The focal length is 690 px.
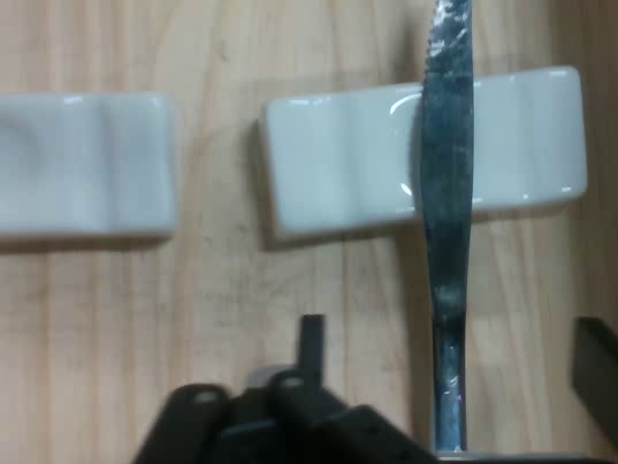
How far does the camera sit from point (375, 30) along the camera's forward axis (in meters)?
0.251

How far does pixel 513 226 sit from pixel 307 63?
94 mm

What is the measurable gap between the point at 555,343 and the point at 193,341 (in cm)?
12.5

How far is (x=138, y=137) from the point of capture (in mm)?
226

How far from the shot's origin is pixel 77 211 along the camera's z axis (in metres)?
0.225

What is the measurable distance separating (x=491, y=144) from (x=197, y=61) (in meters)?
0.106

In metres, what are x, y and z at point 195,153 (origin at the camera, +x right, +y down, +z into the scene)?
(-0.039, -0.027, 0.242)

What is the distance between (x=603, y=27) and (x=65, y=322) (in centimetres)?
21.7

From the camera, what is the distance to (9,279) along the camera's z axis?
0.233 meters

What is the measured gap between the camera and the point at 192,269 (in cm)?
23.8

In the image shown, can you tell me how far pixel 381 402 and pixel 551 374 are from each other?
61mm

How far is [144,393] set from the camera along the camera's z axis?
0.232 metres

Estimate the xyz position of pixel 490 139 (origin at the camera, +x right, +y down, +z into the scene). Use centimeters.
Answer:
(6.1, -3.1, 23.3)

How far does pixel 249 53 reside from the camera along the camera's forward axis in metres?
0.247

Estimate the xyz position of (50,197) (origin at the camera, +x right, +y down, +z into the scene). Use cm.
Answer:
(-8.2, -1.1, 22.4)

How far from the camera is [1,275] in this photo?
233 millimetres

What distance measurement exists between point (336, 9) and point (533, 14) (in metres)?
0.073

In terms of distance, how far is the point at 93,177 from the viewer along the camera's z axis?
0.225 m
